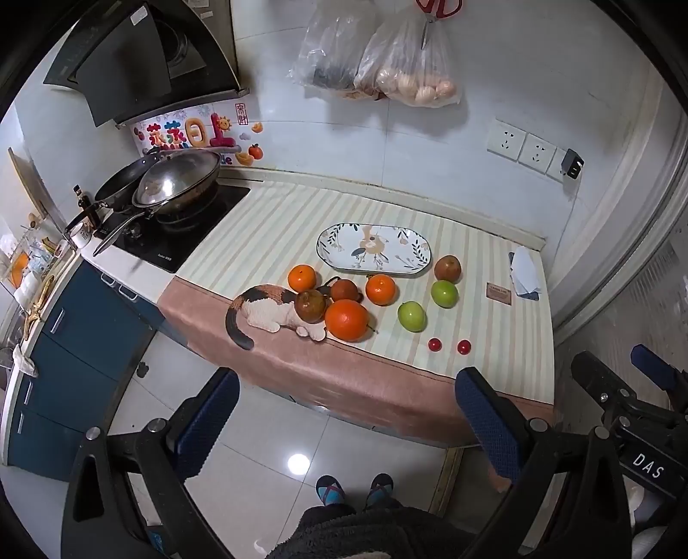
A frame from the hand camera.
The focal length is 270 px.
[request] Looking at this photo, what's the depth of the spot at pixel (x=200, y=374) (cm)?
[reply] 122 centimetres
[request] Looking at this photo, what's the depth of the spot at pixel (x=553, y=249) (cm)?
[reply] 64 centimetres
[request] Looking at this photo, what's the depth of the spot at pixel (x=198, y=357) (cm)?
[reply] 127 centimetres
[request] Looking at this photo, what's the depth of the spot at pixel (x=298, y=260) (cm)?
[reply] 63 centimetres
[request] Looking at this photo, what's the depth of the spot at pixel (x=137, y=222) (cm)?
[reply] 69 centimetres
[request] Looking at this photo, what's the depth of the spot at pixel (x=500, y=290) (cm)?
[reply] 58 centimetres
